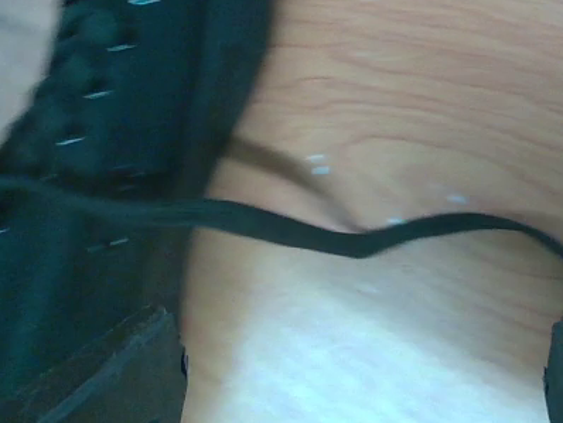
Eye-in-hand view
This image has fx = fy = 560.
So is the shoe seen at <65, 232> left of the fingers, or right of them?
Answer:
left
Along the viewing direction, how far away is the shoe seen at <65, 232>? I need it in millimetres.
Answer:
160
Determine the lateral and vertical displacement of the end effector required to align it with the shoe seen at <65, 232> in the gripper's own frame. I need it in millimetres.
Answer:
left 87 and down 22
